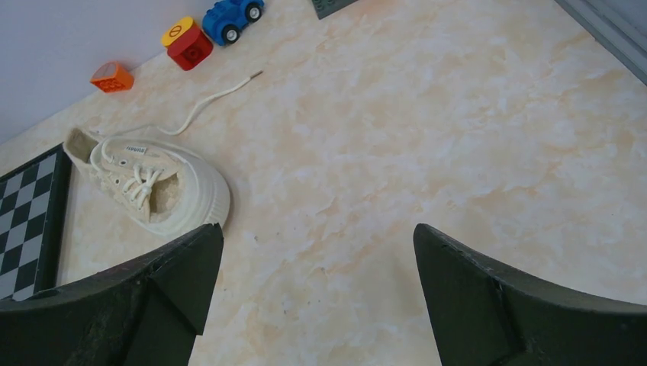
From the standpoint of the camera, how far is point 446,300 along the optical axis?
0.358 ft

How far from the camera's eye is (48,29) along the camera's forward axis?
49.8 cm

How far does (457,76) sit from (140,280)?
1.142 ft

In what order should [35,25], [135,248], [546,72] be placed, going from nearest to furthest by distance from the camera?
[546,72] → [135,248] → [35,25]

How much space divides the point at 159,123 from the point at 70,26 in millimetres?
210

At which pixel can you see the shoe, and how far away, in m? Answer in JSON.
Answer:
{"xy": [149, 187], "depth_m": 0.357}

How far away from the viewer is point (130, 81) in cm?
56.1

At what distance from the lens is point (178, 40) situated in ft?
1.65

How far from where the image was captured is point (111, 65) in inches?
21.78

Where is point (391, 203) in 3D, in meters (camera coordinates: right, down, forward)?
(0.064, 0.017, 0.313)

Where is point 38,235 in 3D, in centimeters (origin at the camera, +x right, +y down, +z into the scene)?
(-39.6, 6.9, 45.2)

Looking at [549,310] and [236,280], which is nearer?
[549,310]

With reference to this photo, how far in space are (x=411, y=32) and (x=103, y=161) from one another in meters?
0.39

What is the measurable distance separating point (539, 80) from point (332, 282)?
27.3 cm

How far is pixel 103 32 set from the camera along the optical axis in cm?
52.2

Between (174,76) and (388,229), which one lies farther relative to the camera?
(174,76)

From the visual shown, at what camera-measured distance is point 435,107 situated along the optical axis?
338 millimetres

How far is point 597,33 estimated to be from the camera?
0.31 meters
